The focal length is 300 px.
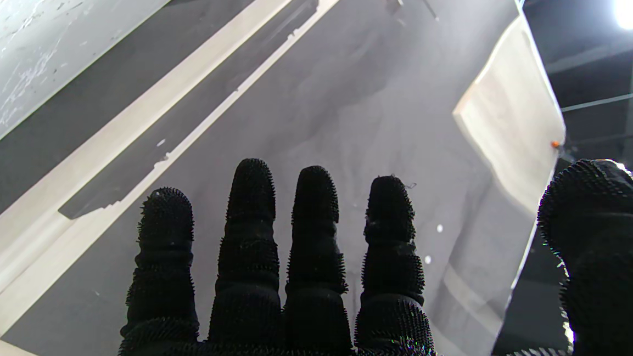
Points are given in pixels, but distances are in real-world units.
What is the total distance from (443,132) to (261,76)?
526mm

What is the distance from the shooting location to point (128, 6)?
0.36 metres

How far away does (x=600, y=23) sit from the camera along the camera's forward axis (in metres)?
2.75

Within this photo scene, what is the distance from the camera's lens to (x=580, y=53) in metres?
2.90

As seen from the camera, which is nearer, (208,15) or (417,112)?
(208,15)

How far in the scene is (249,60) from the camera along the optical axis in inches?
20.59

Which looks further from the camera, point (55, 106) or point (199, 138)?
point (199, 138)

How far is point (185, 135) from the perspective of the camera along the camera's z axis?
0.47 metres

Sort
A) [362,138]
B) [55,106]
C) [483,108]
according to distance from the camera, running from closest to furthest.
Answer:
[55,106] < [362,138] < [483,108]

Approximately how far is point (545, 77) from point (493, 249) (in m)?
0.72

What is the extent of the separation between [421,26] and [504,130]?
1.507ft

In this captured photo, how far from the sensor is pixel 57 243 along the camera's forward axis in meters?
0.37

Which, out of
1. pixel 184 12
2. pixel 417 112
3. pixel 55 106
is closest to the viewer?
pixel 55 106

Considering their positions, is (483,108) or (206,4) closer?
(206,4)

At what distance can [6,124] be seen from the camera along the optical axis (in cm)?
33.3

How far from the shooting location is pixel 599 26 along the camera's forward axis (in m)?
2.76

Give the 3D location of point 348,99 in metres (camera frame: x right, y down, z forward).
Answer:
(0.068, -0.170, 0.646)

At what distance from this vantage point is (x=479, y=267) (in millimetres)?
889

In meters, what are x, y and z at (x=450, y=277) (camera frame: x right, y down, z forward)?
(0.358, 0.266, 0.816)

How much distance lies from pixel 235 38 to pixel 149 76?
16.0cm

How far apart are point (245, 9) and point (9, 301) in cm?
53.7

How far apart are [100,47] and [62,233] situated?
0.25m

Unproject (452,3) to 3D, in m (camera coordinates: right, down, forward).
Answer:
(0.381, -0.490, 0.844)
